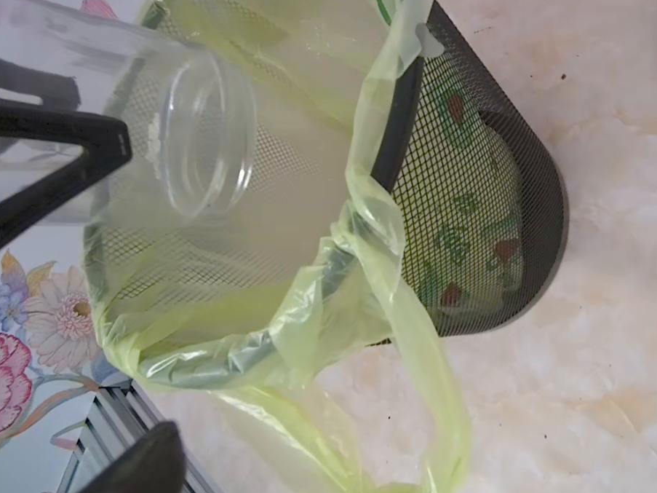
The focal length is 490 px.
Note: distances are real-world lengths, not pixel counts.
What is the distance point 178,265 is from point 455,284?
163 millimetres

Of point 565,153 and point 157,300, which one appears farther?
point 565,153

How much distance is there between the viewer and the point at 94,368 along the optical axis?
2.626 ft

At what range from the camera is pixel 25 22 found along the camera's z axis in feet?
0.636

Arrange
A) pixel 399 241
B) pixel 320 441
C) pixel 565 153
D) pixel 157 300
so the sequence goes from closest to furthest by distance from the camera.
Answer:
pixel 399 241, pixel 320 441, pixel 157 300, pixel 565 153

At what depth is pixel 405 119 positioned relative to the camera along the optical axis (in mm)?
164

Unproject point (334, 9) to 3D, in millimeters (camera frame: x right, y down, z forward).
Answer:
(4, -136, 291)

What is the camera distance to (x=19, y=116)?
6.48 inches

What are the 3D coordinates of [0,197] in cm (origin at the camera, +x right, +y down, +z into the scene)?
(-10.7, -1.7, 18.8)

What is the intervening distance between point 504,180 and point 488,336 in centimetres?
16.3

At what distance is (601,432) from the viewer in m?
0.336

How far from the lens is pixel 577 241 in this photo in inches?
14.24

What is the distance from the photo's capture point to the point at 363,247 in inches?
6.41

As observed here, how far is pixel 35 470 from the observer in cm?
80.3

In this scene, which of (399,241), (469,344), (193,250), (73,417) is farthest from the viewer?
(73,417)

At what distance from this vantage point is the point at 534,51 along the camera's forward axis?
1.337 ft

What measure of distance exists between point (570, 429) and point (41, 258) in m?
0.648

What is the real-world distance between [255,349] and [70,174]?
83 millimetres

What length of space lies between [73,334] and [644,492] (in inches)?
28.05

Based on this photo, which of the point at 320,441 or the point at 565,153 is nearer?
the point at 320,441

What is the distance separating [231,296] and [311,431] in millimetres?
100

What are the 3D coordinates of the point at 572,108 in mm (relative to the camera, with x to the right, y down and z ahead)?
(208, -110, 376)

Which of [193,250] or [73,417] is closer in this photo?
[193,250]
